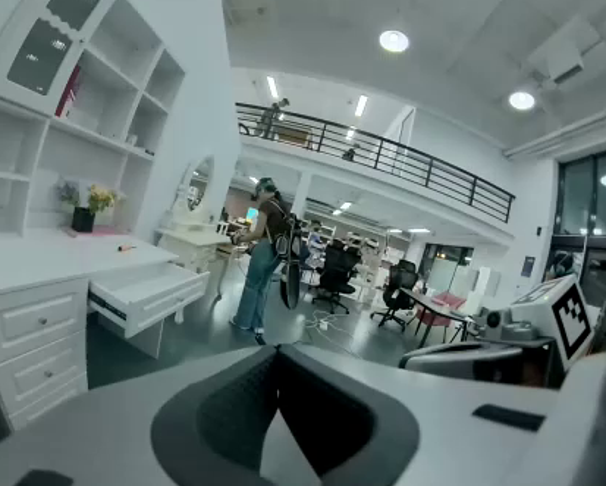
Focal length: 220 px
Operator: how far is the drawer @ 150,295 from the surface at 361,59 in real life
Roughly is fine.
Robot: 19 feet
